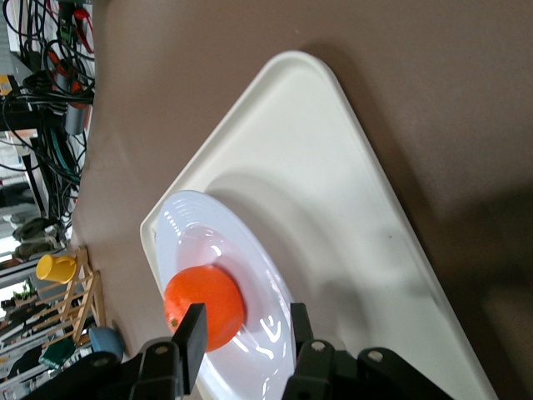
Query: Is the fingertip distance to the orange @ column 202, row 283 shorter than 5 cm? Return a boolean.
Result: False
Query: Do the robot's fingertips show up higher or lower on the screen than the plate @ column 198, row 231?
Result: In the image, the robot's fingertips appear lower than the plate @ column 198, row 231.
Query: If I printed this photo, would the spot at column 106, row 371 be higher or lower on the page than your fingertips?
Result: The spot at column 106, row 371 is lower in the photo.
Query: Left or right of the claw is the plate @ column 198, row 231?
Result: It's left for the plate @ column 198, row 231.
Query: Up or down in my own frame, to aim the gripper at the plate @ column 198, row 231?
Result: It's up in the gripper's frame.
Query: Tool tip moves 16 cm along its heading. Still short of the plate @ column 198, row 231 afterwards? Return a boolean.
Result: False
